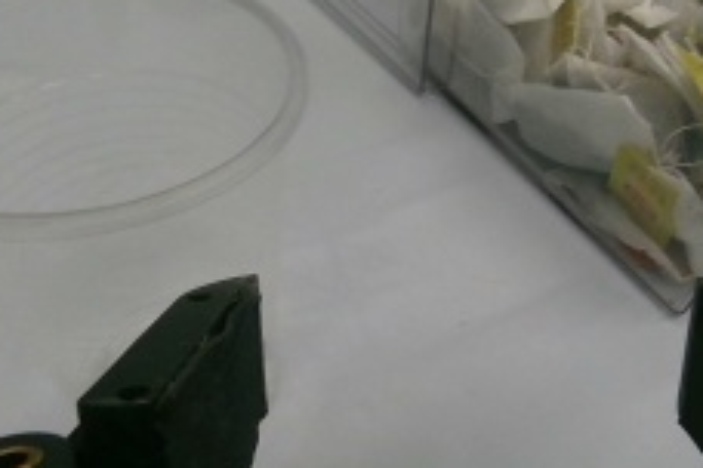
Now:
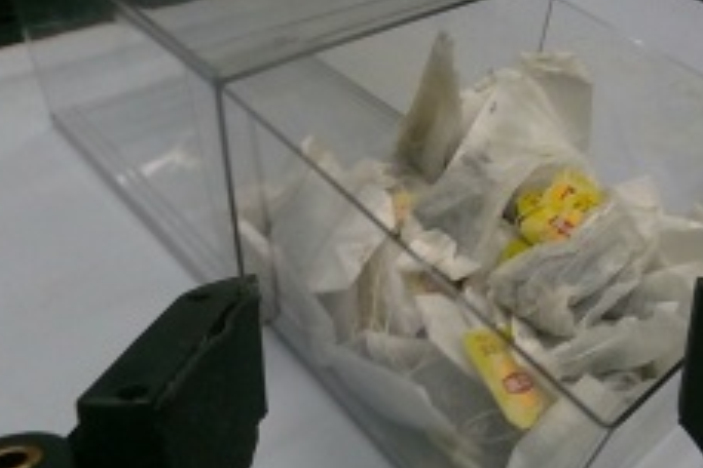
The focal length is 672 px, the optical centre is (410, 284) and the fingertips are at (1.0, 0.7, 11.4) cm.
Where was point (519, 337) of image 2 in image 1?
out of view
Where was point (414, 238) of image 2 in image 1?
out of view
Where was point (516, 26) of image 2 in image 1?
out of view
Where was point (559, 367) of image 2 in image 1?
out of view
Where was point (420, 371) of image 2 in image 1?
[623, 89]
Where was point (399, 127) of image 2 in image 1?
out of view
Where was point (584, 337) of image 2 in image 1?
out of view
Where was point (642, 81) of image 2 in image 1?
out of view
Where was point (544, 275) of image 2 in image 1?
out of view
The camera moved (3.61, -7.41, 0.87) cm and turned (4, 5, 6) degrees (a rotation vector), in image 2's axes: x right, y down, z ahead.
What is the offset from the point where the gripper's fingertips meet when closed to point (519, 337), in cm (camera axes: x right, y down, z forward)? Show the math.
Match in image 1: out of view, so can't triangulate
Depth by eye ≈ 20.0 cm
Right of the camera = (x - centre x) * depth / focal length = (519 - 410) * 20.0 / 672 = 3.2 cm
Down from the camera = (y - centre y) * depth / focal length = (337 - 284) * 20.0 / 672 = 1.6 cm
From the fingertips = (right, down, depth) - fingertips = (3.2, 1.6, 20.0) - (1.0, 0.7, 11.4) = (2.2, 0.9, 8.6) cm
Between the fingers? no
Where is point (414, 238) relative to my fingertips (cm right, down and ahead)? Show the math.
Match in image 1: out of view, so can't triangulate
Depth by eye ≈ 22.3 cm
Right of the camera = (x - centre x) * depth / focal length = (414 - 410) * 22.3 / 672 = 0.1 cm
Down from the camera = (y - centre y) * depth / focal length = (238 - 284) * 22.3 / 672 = -1.5 cm
From the fingertips = (right, down, depth) - fingertips = (0.1, -1.5, 22.3) - (1.0, 0.7, 11.4) = (-0.9, -2.2, 10.9) cm
Between the fingers? no
